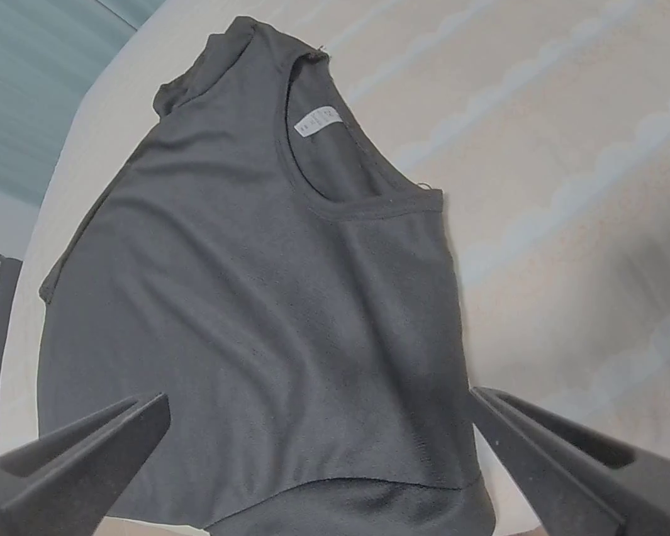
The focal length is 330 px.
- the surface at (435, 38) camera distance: 20cm
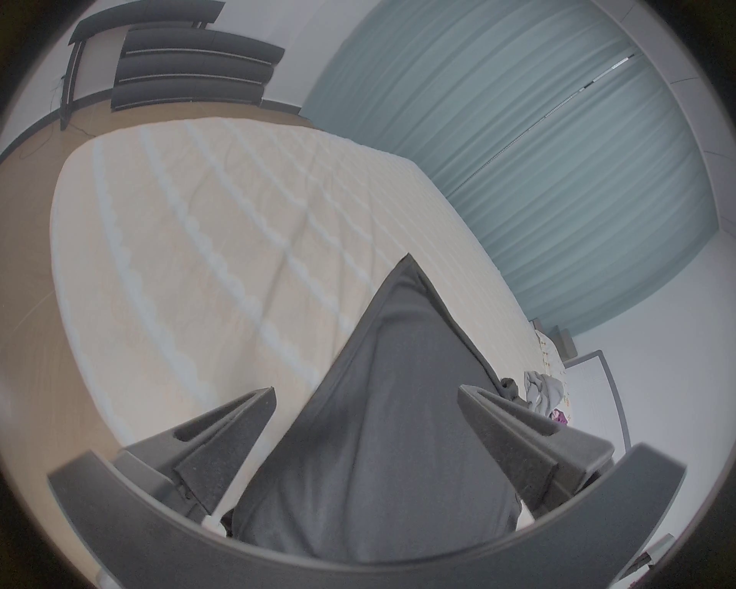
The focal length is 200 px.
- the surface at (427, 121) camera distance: 114cm
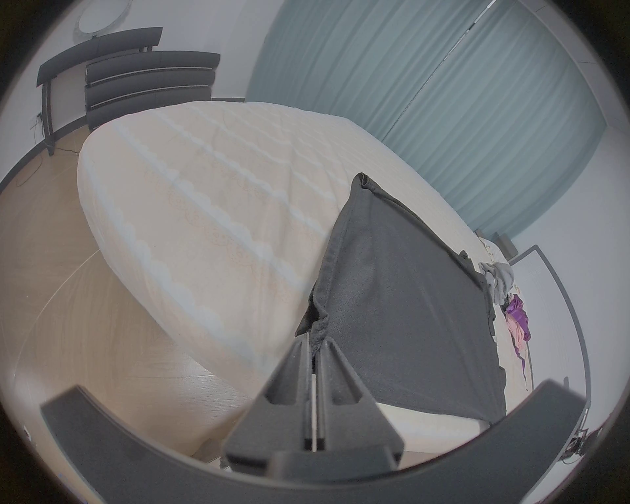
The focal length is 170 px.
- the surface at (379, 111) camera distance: 116cm
